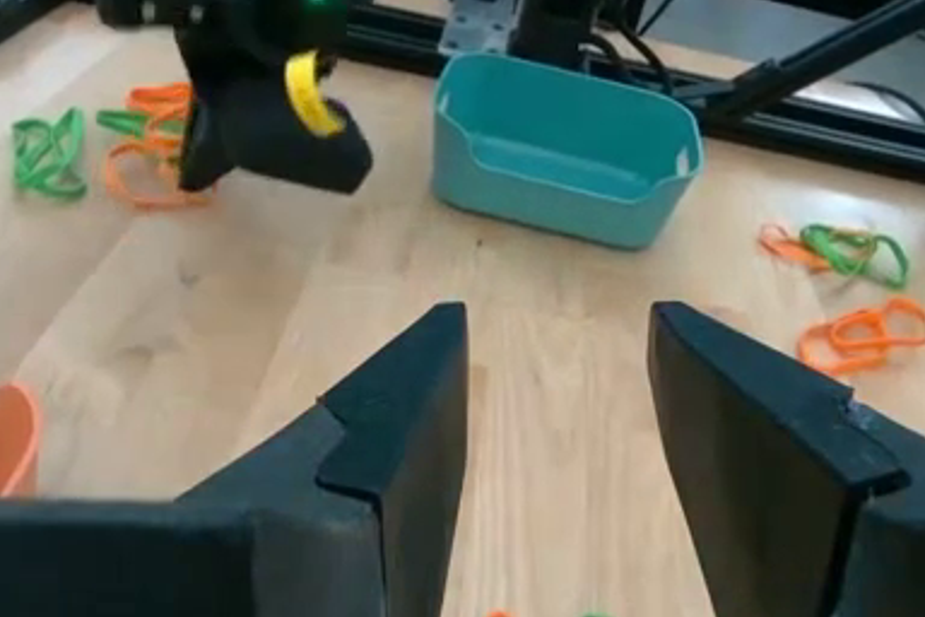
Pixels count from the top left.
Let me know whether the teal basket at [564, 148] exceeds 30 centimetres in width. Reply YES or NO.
NO.
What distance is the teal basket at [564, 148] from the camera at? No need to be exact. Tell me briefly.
51 centimetres or so.
